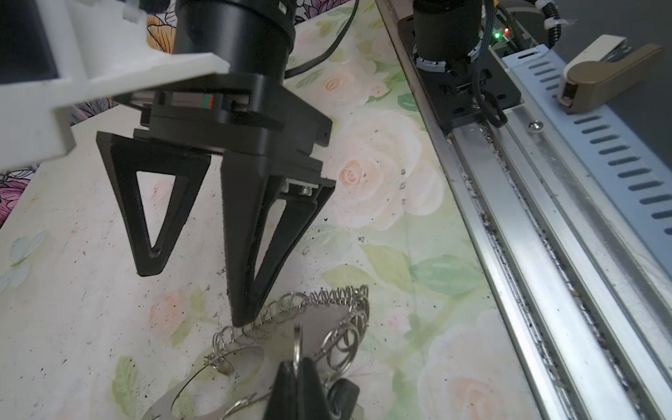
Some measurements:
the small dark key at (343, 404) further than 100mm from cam Yes
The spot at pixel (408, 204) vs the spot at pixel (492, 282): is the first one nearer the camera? No
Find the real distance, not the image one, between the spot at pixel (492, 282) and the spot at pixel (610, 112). 171mm
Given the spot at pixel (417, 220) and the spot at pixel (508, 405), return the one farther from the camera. The spot at pixel (417, 220)
